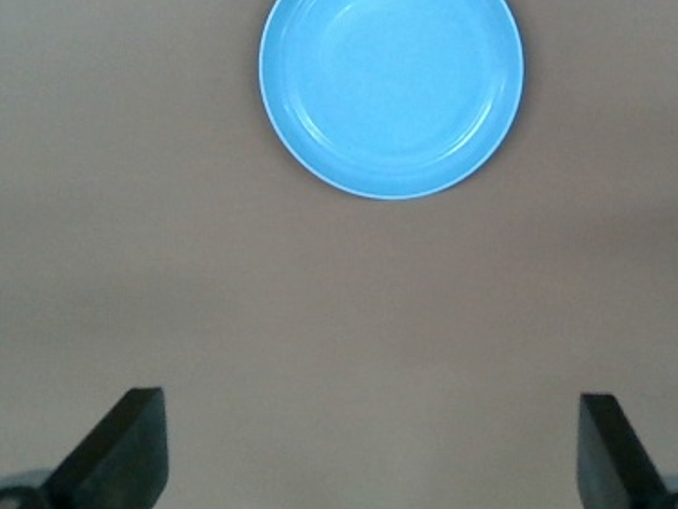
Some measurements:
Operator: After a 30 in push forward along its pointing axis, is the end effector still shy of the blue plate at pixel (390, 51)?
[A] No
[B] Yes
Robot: A
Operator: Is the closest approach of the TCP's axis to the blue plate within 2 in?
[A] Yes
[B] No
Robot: B
